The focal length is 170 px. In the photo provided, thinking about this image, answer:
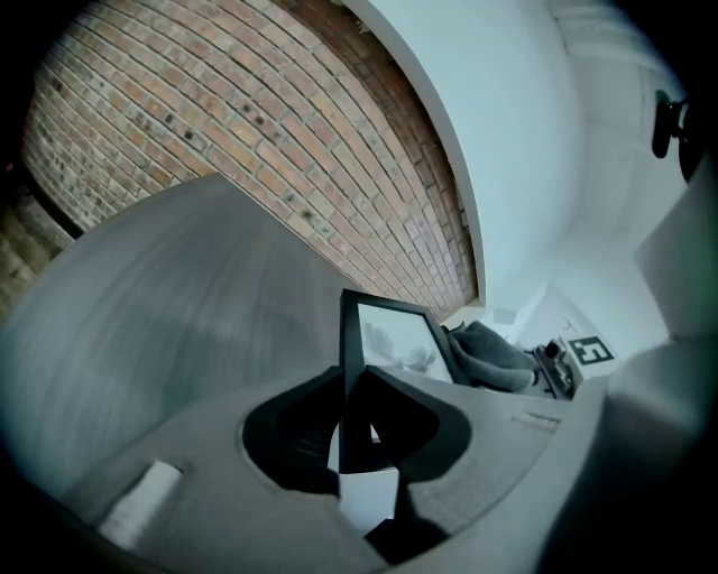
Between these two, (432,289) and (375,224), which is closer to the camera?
(375,224)

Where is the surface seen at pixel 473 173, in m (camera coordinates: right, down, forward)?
(0.464, -0.447, 0.519)

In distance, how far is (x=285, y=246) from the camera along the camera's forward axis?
514 millimetres

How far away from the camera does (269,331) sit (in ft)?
0.882

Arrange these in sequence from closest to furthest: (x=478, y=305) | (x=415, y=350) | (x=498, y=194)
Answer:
(x=415, y=350) < (x=498, y=194) < (x=478, y=305)

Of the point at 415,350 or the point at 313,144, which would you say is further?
the point at 313,144

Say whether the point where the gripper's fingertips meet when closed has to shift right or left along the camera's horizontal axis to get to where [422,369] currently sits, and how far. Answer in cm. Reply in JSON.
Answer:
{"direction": "right", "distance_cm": 5.0}

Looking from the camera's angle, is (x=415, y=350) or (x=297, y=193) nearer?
(x=415, y=350)

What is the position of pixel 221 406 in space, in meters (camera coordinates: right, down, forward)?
(-0.152, 0.136, 0.135)

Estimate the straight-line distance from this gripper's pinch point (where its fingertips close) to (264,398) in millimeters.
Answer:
180

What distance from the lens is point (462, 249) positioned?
97.6cm

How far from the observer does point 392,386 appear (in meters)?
0.077

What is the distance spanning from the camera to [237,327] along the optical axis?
0.722ft

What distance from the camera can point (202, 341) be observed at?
164mm

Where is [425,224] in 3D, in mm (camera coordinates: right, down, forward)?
(345, -306, 786)

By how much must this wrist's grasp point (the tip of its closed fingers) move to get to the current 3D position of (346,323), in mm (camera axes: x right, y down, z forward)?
(-17, -21, 33)

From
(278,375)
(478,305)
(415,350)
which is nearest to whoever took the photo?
(415,350)

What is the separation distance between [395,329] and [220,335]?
227 mm

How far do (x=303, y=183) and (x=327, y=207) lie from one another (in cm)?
12.7

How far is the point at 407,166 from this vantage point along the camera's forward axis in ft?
1.906

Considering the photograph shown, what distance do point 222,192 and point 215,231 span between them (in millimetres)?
201

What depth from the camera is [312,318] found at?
395mm

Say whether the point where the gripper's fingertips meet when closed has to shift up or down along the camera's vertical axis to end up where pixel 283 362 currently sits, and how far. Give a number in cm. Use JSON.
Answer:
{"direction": "down", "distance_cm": 7.3}

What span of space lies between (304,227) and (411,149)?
1.716ft

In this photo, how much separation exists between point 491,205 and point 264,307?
3.224 ft

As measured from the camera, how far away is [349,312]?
0.499 ft
